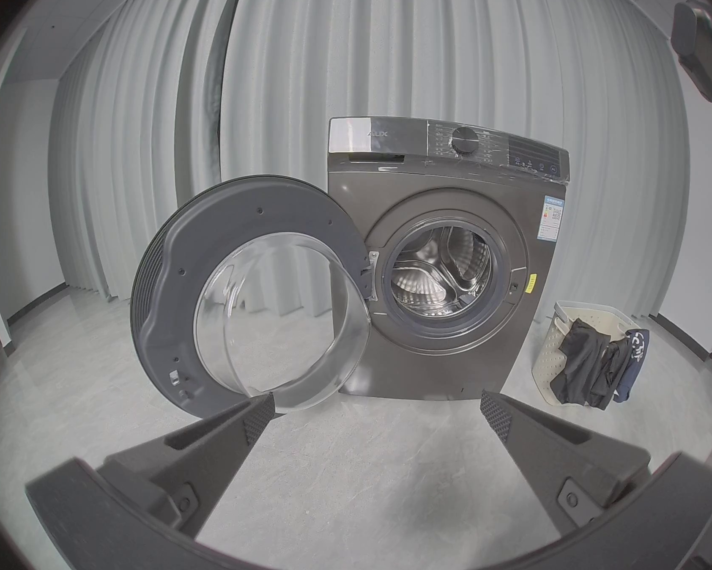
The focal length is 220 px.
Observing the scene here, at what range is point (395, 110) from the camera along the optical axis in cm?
77.2

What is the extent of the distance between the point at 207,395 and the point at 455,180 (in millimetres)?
608

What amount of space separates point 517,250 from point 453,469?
61.8cm

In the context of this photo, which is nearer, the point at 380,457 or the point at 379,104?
the point at 380,457

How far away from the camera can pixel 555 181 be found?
1.185 feet

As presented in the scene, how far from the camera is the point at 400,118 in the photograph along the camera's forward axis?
0.39 m

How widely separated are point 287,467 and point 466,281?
32.41 inches

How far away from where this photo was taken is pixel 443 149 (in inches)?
15.44

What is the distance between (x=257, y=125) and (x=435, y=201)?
37.33 inches

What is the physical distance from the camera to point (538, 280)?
47.2 cm

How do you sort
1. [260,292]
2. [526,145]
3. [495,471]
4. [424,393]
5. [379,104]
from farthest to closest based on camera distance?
[260,292]
[379,104]
[424,393]
[495,471]
[526,145]

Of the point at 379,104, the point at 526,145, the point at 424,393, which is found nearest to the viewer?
the point at 526,145

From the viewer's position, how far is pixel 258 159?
91.8cm

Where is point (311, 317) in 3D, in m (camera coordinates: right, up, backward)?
(-0.250, -0.183, -1.219)

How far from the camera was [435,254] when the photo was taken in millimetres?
778

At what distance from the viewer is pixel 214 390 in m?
0.29

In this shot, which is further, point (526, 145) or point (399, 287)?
point (399, 287)

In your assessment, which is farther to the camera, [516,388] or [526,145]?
[516,388]

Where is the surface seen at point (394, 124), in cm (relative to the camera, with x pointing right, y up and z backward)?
(7.6, 33.7, -39.5)

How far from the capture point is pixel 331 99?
0.83 m

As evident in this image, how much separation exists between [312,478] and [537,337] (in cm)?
126.3

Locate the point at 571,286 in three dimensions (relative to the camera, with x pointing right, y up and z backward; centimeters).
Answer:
(130.6, -0.5, -97.7)

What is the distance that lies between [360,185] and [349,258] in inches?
6.57
